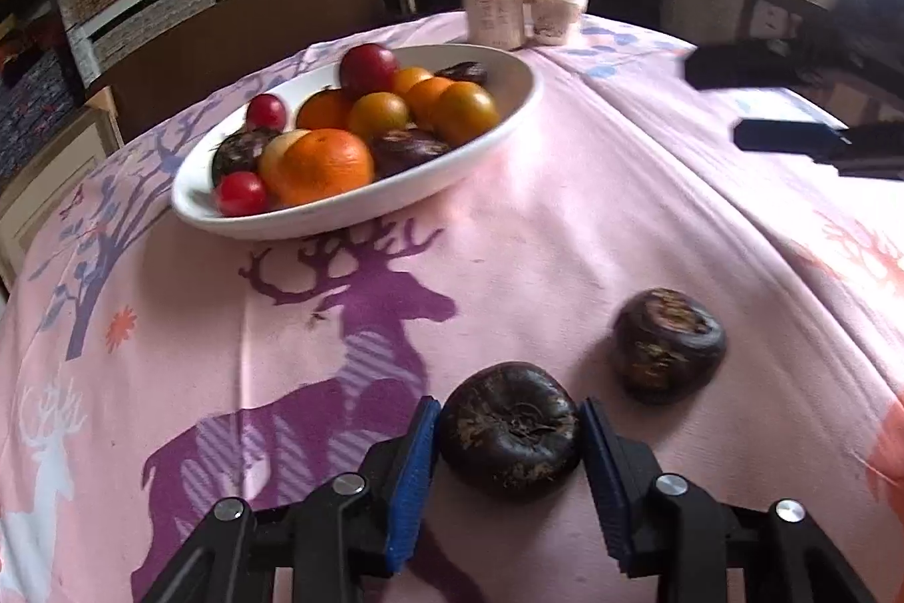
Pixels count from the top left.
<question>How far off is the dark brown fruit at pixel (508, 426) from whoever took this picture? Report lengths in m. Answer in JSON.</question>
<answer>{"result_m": 0.106}</answer>
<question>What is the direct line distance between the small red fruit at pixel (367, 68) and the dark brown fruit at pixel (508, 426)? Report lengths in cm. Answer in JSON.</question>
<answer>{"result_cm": 21.5}</answer>
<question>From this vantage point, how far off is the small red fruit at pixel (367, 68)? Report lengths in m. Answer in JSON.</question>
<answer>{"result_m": 0.203}</answer>
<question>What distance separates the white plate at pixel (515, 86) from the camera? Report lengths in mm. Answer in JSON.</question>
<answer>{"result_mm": 246}</answer>
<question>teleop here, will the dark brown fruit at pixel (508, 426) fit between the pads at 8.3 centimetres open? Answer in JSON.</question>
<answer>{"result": true}</answer>
